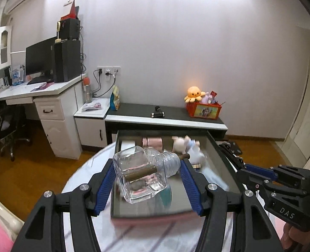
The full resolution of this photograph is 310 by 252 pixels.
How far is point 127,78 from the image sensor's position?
1.267m

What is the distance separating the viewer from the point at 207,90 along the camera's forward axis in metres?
1.371

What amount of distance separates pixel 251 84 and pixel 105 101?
1.806 meters

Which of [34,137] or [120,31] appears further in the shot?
[34,137]

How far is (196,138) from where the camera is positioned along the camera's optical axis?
1.323 ft

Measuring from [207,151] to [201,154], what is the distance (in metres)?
0.091

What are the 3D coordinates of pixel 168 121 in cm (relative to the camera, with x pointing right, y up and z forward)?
(12.3, 3.7, 115.3)

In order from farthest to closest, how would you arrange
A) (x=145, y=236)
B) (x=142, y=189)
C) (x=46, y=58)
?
1. (x=46, y=58)
2. (x=145, y=236)
3. (x=142, y=189)

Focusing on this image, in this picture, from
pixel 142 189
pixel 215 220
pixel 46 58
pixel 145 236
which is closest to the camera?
pixel 215 220

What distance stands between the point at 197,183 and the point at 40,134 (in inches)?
79.25

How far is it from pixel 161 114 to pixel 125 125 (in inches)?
13.10

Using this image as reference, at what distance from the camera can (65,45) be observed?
2.422 ft

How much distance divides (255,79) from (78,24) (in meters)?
2.132

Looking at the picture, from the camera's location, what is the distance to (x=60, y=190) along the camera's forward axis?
31.60 inches

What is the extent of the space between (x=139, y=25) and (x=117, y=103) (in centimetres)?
81.3

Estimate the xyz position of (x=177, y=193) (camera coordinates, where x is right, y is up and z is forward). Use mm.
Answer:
(55, -154, 269)

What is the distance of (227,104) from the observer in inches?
58.15

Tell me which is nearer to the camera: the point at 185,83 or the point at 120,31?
the point at 120,31

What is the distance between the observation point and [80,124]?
3.533ft

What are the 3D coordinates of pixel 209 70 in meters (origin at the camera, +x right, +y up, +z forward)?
(0.591, 0.595, 1.254)

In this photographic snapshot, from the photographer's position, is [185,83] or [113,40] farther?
[185,83]

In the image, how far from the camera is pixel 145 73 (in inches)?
49.16

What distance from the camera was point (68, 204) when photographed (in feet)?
0.188
